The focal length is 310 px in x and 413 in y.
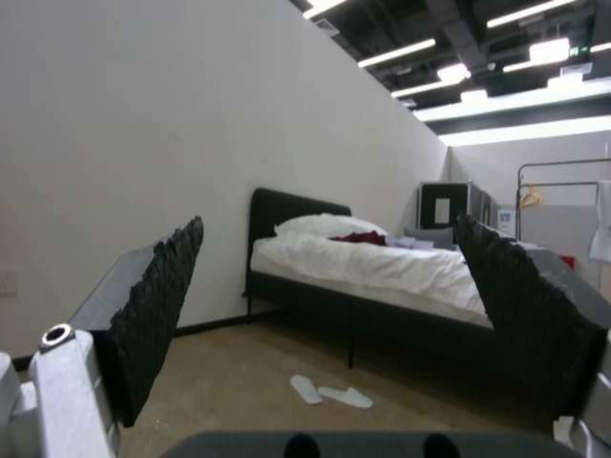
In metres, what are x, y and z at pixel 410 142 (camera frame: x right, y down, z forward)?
(1.420, -0.885, 4.222)

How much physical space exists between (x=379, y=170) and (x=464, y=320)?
8.095 ft

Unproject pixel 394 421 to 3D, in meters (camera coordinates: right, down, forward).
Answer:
(0.358, 0.589, 1.250)

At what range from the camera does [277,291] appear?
207.4 centimetres

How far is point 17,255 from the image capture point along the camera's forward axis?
131.4cm

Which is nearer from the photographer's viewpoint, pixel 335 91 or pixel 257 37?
pixel 257 37

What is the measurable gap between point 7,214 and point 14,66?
462mm

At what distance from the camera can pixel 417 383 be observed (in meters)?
1.564

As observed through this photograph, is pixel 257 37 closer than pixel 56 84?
No

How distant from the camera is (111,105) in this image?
5.050 ft

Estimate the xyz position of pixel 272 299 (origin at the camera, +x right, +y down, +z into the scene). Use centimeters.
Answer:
(-22.9, 36.6, 211.0)

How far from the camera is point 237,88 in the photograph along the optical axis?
208.9 centimetres

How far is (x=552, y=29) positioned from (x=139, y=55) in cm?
598.4

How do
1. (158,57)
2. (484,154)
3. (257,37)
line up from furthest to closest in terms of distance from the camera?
(484,154) → (257,37) → (158,57)

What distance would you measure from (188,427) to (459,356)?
111.9 cm

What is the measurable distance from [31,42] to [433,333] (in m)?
1.996

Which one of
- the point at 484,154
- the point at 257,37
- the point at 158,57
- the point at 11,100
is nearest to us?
the point at 11,100

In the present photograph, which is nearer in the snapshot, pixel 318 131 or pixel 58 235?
pixel 58 235

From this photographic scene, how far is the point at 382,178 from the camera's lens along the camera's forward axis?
145.07 inches

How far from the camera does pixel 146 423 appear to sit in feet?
3.592

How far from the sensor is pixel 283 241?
2.079m

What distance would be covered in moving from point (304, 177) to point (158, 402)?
1.767m

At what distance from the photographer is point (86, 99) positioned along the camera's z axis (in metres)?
1.463
